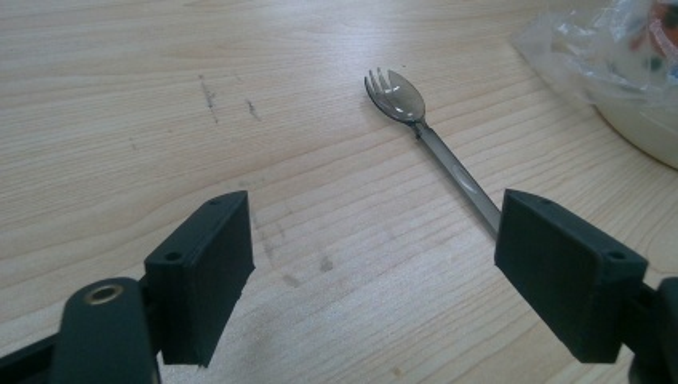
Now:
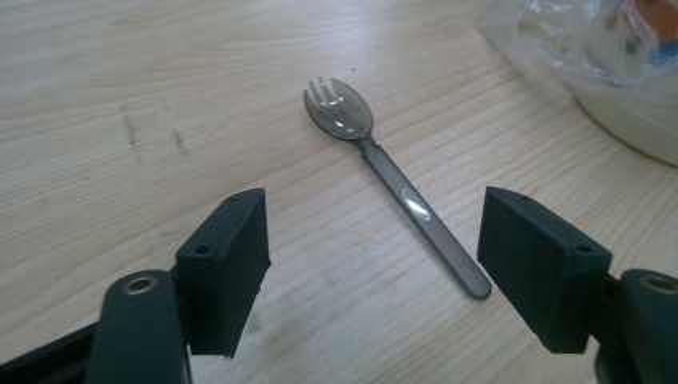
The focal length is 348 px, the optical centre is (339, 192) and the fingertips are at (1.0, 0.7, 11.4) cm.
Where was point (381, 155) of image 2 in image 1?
[433, 137]
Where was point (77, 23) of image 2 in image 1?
[154, 2]
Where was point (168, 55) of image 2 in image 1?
[238, 37]
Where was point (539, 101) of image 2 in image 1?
[565, 109]
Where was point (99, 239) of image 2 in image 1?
[185, 182]
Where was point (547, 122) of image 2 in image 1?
[573, 126]
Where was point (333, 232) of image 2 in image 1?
[392, 196]
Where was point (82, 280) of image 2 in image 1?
[171, 215]
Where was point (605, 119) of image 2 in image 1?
[623, 127]
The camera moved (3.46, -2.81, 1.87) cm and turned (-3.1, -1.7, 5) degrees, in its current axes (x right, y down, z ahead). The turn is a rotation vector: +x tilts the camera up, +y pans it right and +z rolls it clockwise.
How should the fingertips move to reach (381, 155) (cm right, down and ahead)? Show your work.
In image 1: (433, 137)
Lens distortion: small
With the camera's turn undone = (433, 137) rotated by (3.1, 1.7, -5) degrees = (439, 108)
Disparity in x = 439 - 381 = 58 px
Pixels from centre = 439 - 339 = 100 px
Depth = (focal length * move right - pixels from centre * move ahead) / disparity = (348 * 3.46 - 100 * 1.87) / 58 = (1204.08 - 187) / 58 = 1017.08 / 58 = 17.5 cm
Right of the camera = (x - centre x) * depth / focal length = (381 - 339) * 17.5 / 348 = 2.1 cm
Down from the camera = (y - centre y) * depth / focal length = (155 - 192) * 17.5 / 348 = -1.9 cm
From the fingertips = (right, down, depth) - fingertips = (2.1, -1.9, 17.5) - (1.0, 0.7, 11.4) = (1.1, -2.6, 6.1) cm
Would closing now pinch that exact spot? no
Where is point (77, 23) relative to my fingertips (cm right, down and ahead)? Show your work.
In image 1: (154, 2)
Lens distortion: small
With the camera's turn undone = (154, 2) rotated by (3.1, 1.7, -5) degrees = (145, -3)
Disparity in x = 145 - 77 = 68 px
Pixels from centre = 145 - 339 = -194 px
Depth = (focal length * move right - pixels from centre * move ahead) / disparity = (348 * 3.46 - (-194) * 1.87) / 68 = (1204.08 - (-362.78)) / 68 = 1566.86 / 68 = 23.0 cm
Right of the camera ≈ -17.5 cm
Down from the camera ≈ -11.3 cm
From the fingertips = (right, down, depth) - fingertips = (-17.5, -11.3, 23.0) - (1.0, 0.7, 11.4) = (-18.5, -12.0, 11.6) cm
Would closing now pinch that exact spot? no
